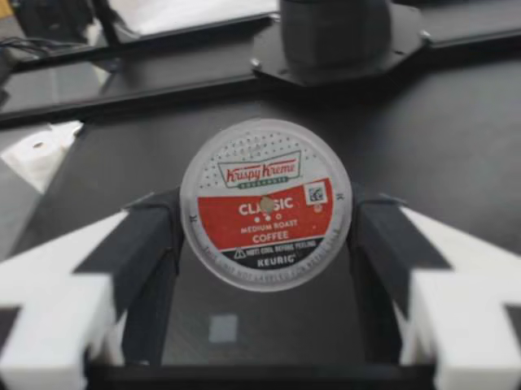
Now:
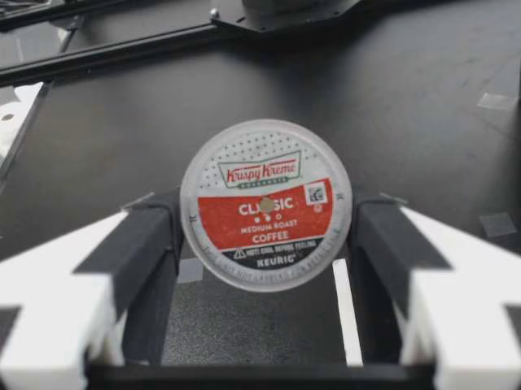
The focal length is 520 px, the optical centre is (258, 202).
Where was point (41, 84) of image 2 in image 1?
[80, 123]
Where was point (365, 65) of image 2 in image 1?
[407, 125]
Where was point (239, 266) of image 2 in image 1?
moved
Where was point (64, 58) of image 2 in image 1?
[103, 101]
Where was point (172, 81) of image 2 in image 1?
[210, 129]
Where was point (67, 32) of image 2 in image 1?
[108, 74]
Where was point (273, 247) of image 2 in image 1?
moved
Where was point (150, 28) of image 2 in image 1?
[189, 74]
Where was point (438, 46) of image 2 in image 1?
[484, 110]
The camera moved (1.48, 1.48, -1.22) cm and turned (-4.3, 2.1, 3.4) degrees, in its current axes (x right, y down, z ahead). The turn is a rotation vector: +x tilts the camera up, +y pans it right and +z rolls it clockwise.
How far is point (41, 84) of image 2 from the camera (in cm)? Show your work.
Same point in image 1: (80, 123)
Lens distortion: small
Without the rotation = (80, 123) rotated by (4.3, -2.1, -3.4) degrees = (50, 93)
Shift in x = 50 - 41 = 9 px, too small to triangulate
Estimated depth ~ 63.3 cm
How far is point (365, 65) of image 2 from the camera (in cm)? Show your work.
Same point in image 1: (407, 125)
Lens distortion: small
Without the rotation = (407, 125) rotated by (4.3, -2.1, -3.4) degrees = (383, 77)
Shift in x = 383 - 365 = 18 px
Pixels from centre = 383 - 258 = 125 px
Depth = (focal length * move right - pixels from centre * move ahead) / shift = (520 * 1.48 - 125 * (-1.22)) / 18 = (769.6 - (-152.5)) / 18 = 922.1 / 18 = 51.2 cm
